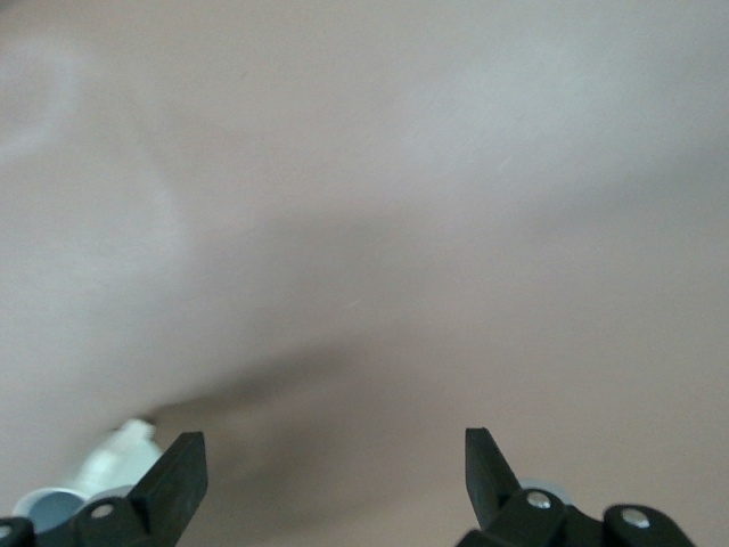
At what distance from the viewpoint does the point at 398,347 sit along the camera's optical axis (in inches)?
17.24

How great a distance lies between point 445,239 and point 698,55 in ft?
0.85

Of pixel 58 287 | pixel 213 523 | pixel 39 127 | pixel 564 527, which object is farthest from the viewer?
pixel 213 523

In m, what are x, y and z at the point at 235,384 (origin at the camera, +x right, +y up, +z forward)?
(-0.137, -0.113, 0.456)

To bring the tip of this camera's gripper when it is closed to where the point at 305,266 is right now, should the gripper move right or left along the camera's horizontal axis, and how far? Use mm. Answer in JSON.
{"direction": "left", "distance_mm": 49}

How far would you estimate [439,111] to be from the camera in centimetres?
38.9

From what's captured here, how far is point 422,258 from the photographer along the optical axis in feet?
1.37

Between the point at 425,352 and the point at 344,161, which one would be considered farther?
the point at 425,352

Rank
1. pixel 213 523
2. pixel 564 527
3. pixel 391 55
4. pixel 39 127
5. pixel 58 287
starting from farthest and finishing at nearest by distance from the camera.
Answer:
pixel 213 523
pixel 58 287
pixel 39 127
pixel 391 55
pixel 564 527

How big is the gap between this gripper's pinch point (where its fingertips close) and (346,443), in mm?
323

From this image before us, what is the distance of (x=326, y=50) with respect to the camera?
1.260 ft

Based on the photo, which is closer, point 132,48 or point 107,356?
point 132,48

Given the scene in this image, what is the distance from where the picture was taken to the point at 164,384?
0.46 metres

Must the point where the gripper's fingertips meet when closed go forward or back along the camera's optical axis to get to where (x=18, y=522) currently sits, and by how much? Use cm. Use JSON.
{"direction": "back", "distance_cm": 6.5}

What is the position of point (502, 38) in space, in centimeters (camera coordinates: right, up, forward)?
(11.6, 20.2, 37.3)

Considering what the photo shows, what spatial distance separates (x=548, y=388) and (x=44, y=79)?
562 millimetres

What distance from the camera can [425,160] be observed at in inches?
15.69

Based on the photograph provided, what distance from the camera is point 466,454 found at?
0.15m

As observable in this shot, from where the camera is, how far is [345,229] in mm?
416

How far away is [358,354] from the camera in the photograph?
1.451ft

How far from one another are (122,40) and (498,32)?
1.091ft

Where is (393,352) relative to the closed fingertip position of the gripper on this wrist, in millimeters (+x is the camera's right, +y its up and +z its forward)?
(37, -17, 276)

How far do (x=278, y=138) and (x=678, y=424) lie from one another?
48.0cm

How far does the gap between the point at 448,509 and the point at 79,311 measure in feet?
1.45

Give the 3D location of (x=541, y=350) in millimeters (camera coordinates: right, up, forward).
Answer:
(170, -73, 429)

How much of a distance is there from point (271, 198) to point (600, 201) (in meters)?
0.30
